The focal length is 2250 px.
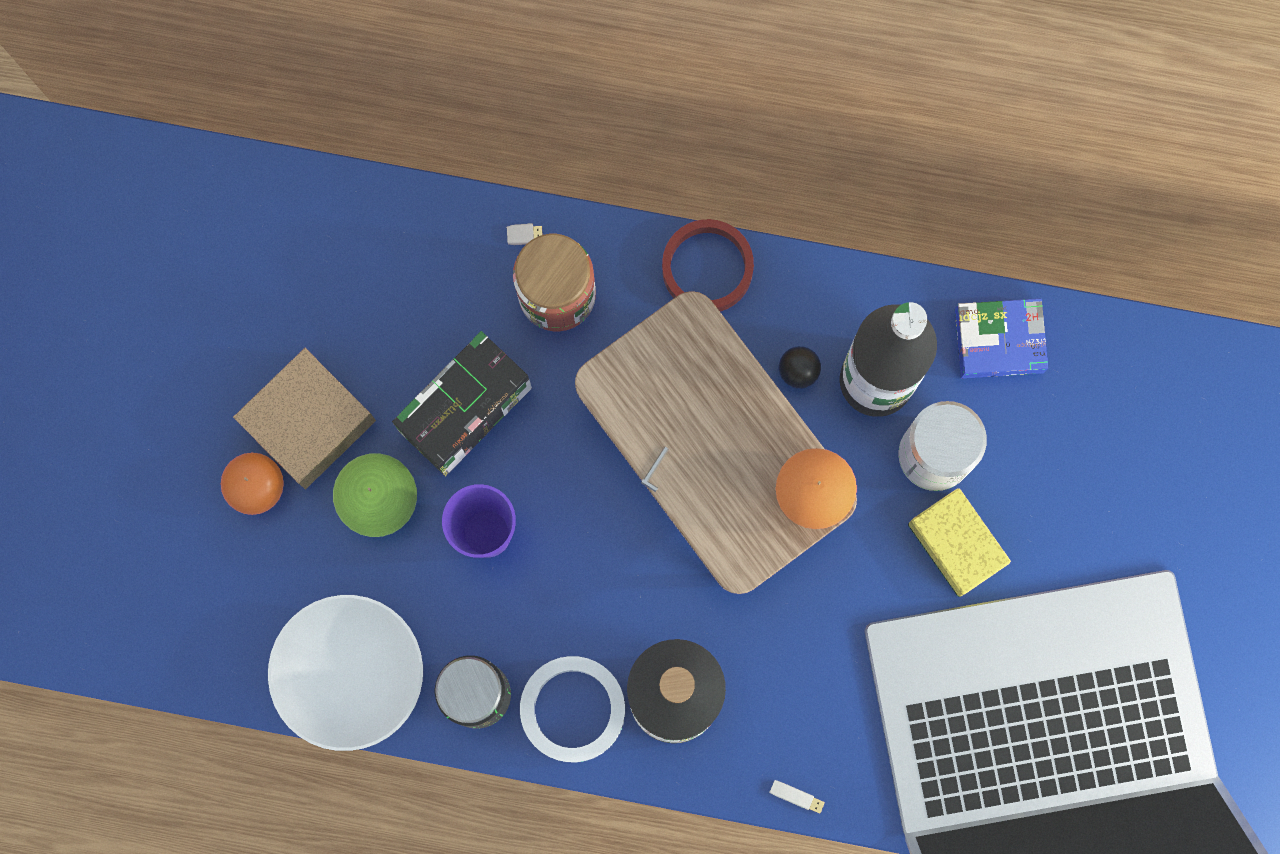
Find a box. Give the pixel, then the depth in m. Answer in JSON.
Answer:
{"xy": [1001, 338], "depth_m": 2.262}

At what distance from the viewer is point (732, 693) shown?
223.7 centimetres

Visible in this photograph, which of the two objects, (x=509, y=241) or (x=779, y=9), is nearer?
(x=779, y=9)

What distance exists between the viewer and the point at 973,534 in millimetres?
2223

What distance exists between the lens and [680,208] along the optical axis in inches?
114.91

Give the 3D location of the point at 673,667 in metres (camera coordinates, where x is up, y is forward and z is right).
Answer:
(-0.206, 1.932, 0.029)

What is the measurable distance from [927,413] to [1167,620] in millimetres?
327

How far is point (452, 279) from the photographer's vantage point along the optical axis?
2305 millimetres

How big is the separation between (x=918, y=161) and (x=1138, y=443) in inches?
17.36

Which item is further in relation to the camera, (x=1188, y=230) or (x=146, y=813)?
(x=146, y=813)

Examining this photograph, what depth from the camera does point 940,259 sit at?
115.09 inches

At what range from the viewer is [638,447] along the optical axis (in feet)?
7.154

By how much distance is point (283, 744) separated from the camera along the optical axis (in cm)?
311.1

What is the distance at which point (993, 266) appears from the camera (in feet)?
9.539

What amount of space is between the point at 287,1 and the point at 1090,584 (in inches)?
40.54

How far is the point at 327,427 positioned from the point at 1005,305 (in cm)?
68.9

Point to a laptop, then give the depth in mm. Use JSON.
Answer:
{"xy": [1053, 726], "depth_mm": 2217}

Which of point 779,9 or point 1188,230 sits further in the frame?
point 1188,230

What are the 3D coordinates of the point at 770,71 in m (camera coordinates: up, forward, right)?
(0.364, 2.308, 0.134)
